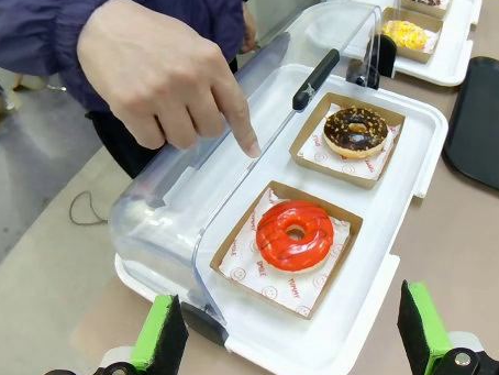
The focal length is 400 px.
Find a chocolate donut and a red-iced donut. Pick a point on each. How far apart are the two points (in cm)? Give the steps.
Chocolate donut: pixel (354, 131), depth ≈ 56.2 cm
Red-iced donut: pixel (296, 230), depth ≈ 47.7 cm
Difference across the image ≈ 16.0 cm
Depth difference = 56.2 − 47.7 = 8.5 cm
Distance = √(difference across the image² + depth difference²) = √(16.0² + 8.5²) = 18.1 cm
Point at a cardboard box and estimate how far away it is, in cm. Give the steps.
Pixel: (288, 194)
Edges: (238, 221), (337, 271)
Span in the image = √((337 − 238)² + (271 − 221)²) = 111 px
True span ≈ 13.2 cm
Depth = focal length × true span / span in the image = 400 × 13.2 / 111 = 47.6 cm
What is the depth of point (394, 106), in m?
0.61
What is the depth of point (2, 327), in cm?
131.8
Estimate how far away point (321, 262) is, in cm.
46.1
